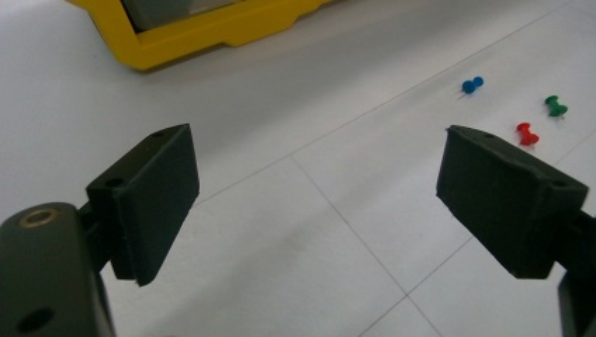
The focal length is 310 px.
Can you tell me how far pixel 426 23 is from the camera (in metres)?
0.26

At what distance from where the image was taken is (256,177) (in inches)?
6.51

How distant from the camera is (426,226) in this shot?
15.4 cm

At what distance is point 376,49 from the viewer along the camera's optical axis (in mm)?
232

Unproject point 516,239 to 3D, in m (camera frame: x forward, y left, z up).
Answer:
(0.073, -0.052, -0.017)

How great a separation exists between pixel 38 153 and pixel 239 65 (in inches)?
5.18

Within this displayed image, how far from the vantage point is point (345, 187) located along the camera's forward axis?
6.46 inches

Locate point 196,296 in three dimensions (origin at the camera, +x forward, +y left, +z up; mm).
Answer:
(131, 44, -56)

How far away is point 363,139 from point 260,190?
0.07 meters

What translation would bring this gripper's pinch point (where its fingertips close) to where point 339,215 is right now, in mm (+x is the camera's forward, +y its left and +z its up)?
(48, -16, -28)

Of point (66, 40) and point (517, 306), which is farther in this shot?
point (66, 40)

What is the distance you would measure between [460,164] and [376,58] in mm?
159

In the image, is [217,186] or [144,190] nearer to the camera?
[144,190]

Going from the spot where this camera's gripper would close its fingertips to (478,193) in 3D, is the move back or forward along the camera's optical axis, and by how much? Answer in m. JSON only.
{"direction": "back", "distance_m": 0.024}

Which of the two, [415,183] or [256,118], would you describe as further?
[256,118]

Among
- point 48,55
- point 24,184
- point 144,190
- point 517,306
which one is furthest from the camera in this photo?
point 48,55

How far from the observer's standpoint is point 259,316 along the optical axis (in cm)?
12.8

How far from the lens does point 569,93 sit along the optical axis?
0.700 ft

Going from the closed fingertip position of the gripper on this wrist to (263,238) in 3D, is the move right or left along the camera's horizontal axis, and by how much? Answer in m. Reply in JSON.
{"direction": "left", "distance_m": 0.021}

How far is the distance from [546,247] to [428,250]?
80 mm

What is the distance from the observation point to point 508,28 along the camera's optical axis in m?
0.26

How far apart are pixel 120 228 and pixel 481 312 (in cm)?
14.5

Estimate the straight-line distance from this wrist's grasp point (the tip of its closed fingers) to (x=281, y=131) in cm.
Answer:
8.0

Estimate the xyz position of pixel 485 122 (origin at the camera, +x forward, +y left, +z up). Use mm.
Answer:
(194, -120, 29)

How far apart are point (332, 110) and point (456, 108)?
83mm

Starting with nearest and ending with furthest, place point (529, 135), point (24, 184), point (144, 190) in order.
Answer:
point (144, 190) → point (24, 184) → point (529, 135)

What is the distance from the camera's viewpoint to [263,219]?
152 mm
